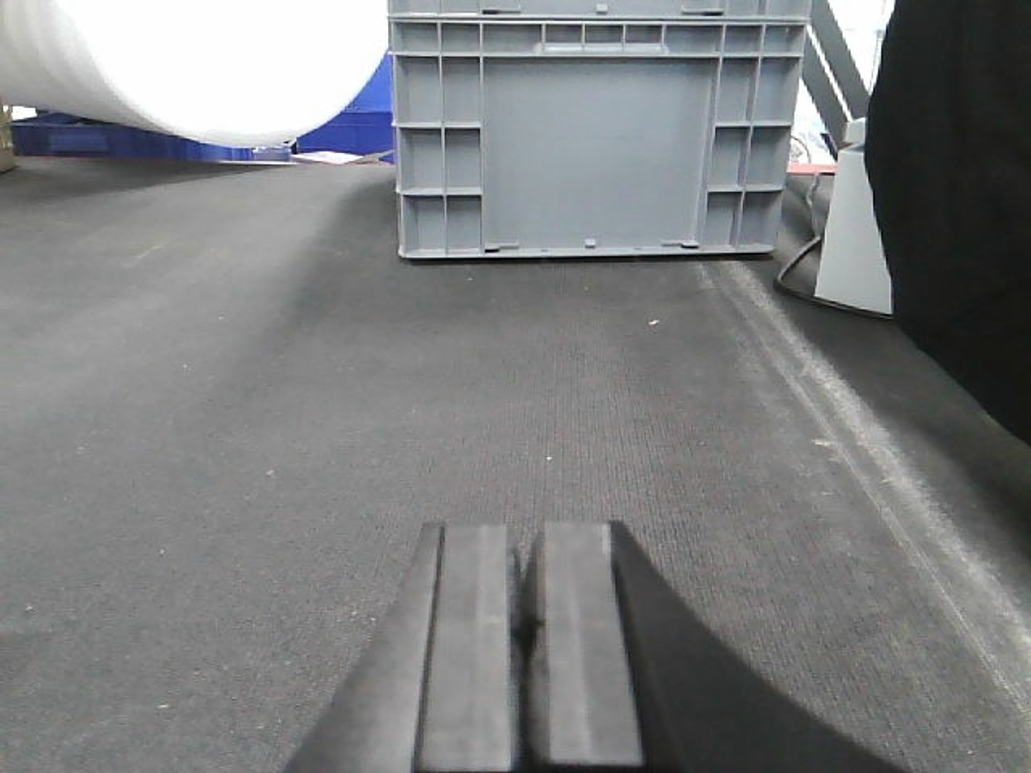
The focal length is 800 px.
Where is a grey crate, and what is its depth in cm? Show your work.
Pixel: (559, 137)
Endpoints: (398, 138), (788, 138)
Apparent size = 788 - 398 = 390 px
Physical size ≈ 37.7 cm
Depth = focal length · physical size / apparent size = 800 · 37.7 / 390 = 77.3 cm
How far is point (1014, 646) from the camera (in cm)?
31.5
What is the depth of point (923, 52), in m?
0.395
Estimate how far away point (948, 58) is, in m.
0.378
